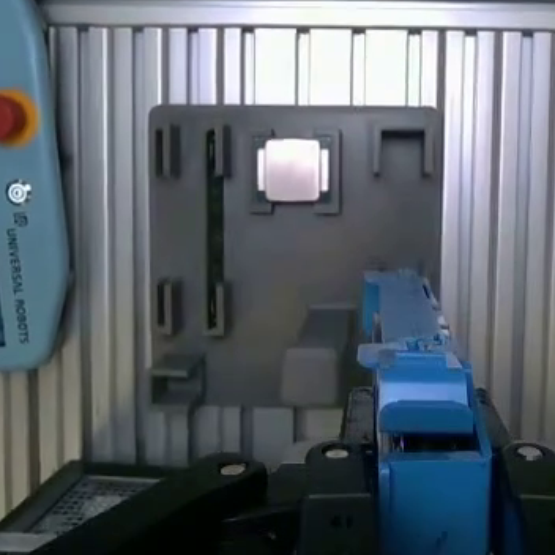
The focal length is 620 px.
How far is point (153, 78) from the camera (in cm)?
44.1
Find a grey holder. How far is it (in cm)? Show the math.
Position in the image: (279, 202)
Edge pixels: (152, 257), (437, 257)
Apparent span = 437 − 152 = 285 px
Physical span ≈ 20.3 cm
Distance from the camera = focal length × physical span / apparent span = 620 × 20.3 / 285 = 44.2 cm
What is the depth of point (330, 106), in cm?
43.6
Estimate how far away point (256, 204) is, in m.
0.431
